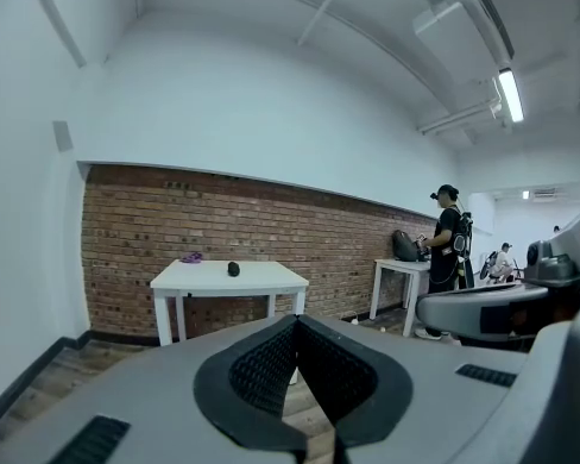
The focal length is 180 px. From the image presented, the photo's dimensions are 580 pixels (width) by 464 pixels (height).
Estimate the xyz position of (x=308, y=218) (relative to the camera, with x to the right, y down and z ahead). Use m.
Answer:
(0.174, -0.130, 1.687)

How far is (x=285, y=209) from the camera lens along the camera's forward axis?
159.5cm

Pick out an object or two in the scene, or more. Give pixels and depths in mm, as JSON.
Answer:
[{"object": "brick wall", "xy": [143, 225], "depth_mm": 1148}, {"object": "white bench", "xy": [258, 275], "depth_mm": 1070}]

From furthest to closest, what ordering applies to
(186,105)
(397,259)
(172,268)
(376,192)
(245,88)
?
(397,259), (376,192), (245,88), (186,105), (172,268)

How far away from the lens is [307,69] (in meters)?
1.484

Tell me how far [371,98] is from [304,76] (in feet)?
3.194

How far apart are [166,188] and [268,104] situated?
3.565 ft

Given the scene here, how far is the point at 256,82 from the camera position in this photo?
129.7 cm

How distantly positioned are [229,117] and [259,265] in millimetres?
1188

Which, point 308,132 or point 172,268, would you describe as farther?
point 308,132

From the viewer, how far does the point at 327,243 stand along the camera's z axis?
1777 mm

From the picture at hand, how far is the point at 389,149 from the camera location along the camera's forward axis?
1.963 m

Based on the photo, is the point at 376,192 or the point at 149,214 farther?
the point at 376,192

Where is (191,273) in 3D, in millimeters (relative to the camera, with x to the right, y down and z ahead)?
(-570, 240, 965)

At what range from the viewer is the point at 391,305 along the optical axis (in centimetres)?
224.5

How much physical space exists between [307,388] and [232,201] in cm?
148.6

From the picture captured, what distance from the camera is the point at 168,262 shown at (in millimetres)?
1227

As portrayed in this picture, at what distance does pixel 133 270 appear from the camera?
1.119 m
